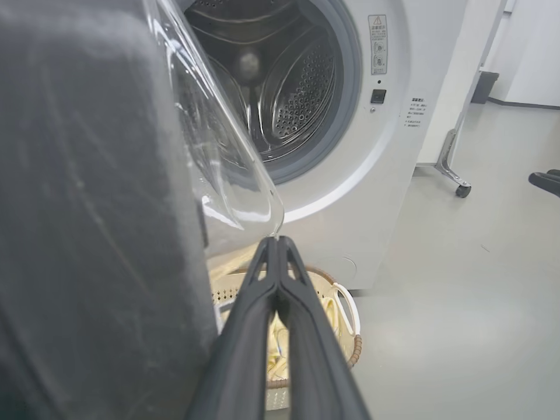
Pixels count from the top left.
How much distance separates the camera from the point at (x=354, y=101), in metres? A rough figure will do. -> ~0.44 m.
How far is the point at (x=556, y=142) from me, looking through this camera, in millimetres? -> ~1917 mm.
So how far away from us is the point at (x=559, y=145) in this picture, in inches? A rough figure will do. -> ~73 in.
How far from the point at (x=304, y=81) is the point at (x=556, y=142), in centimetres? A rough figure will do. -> ~238 cm.
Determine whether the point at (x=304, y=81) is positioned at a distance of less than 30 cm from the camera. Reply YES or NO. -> NO.
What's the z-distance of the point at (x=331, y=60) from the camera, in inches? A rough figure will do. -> ~16 in.
